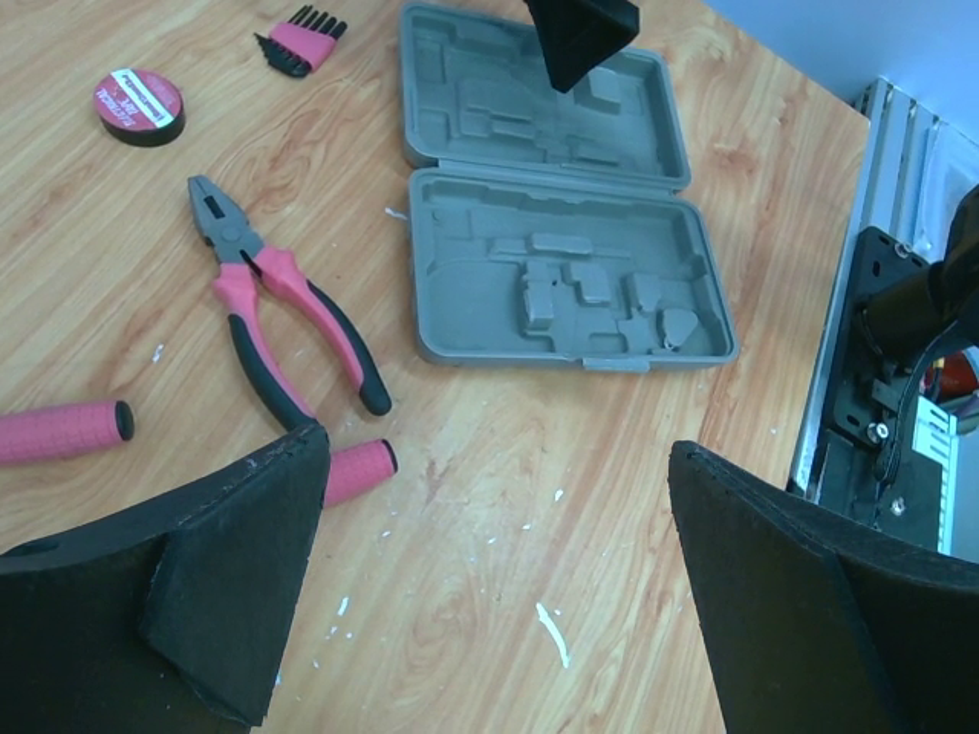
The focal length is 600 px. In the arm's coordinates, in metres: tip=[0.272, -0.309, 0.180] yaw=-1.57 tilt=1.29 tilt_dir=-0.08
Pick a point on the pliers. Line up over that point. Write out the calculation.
Pliers: pixel (242, 253)
Where the gripper would land: (403, 536)
Error right in the picture ~ -0.098 m
Error up in the picture ~ 0.131 m
Picture right, in the arm's axes = (cos(yaw), sin(yaw)) = (cos(-1.57), sin(-1.57)) = (0.001, -1.000)
Picture up, in the arm's axes = (-sin(yaw), cos(yaw)) = (1.000, 0.001)
Move = error right * picture right + error up * picture up = -0.098 * (0.001, -1.000) + 0.131 * (1.000, 0.001) = (0.131, 0.098) m
Target = tip + move = (0.272, -0.309) + (0.131, 0.098) = (0.403, -0.211) m
Distance to move = sqrt(0.131**2 + 0.098**2) = 0.164 m
Lined up to begin with (within 0.02 m)? 0.164 >= 0.02, so no
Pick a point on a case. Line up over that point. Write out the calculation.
Case: pixel (559, 256)
Where the gripper would land: (403, 536)
Error right in the picture ~ 0.079 m
Error up in the picture ~ 0.174 m
Picture right, in the arm's axes = (cos(yaw), sin(yaw)) = (cos(-1.57), sin(-1.57)) = (0.001, -1.000)
Picture up, in the arm's axes = (-sin(yaw), cos(yaw)) = (1.000, 0.001)
Move = error right * picture right + error up * picture up = 0.079 * (0.001, -1.000) + 0.174 * (1.000, 0.001) = (0.174, -0.079) m
Target = tip + move = (0.272, -0.309) + (0.174, -0.079) = (0.446, -0.388) m
Distance to move = sqrt(0.174**2 + (-0.079)**2) = 0.191 m
Lined up to begin with (within 0.02 m)? 0.191 >= 0.02, so no
